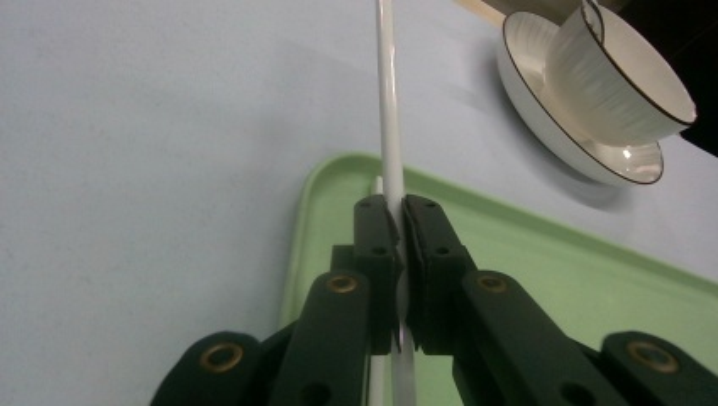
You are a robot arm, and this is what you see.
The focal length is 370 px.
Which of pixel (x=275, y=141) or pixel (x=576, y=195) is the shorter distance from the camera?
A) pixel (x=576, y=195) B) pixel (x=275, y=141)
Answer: B
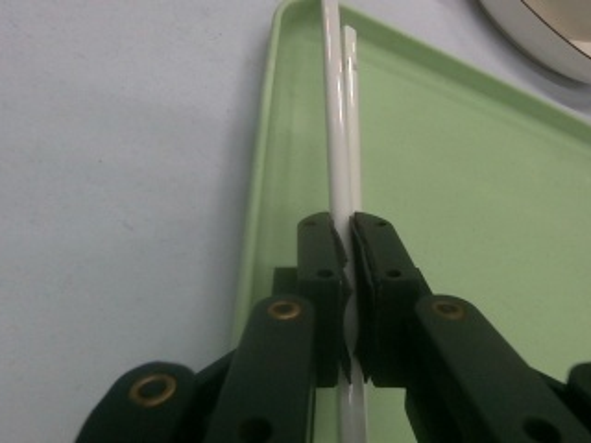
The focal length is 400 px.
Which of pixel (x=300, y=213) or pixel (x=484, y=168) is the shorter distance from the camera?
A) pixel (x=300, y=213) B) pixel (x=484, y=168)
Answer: A
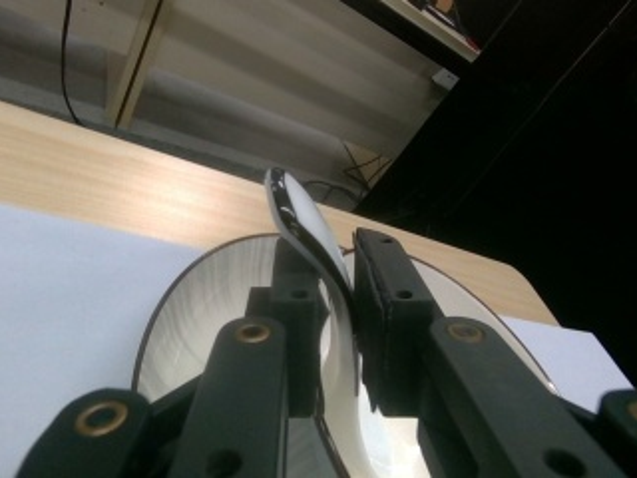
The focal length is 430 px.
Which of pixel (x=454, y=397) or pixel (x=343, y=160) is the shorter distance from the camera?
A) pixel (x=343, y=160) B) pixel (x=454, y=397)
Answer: B
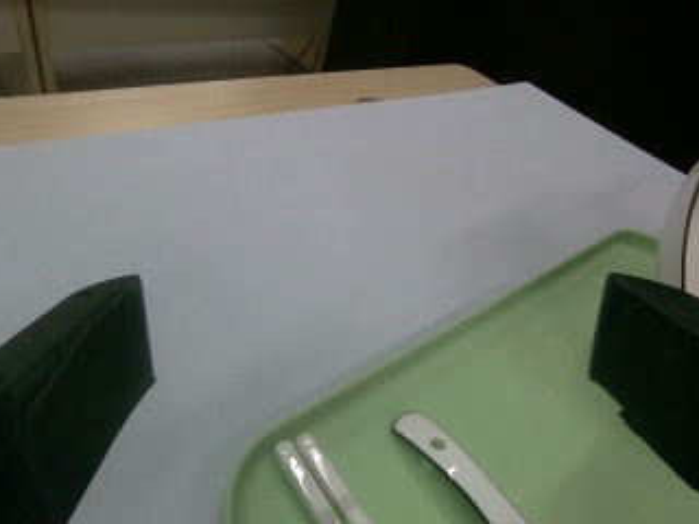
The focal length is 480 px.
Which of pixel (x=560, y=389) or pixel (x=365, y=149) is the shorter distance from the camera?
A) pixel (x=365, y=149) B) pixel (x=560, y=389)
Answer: B
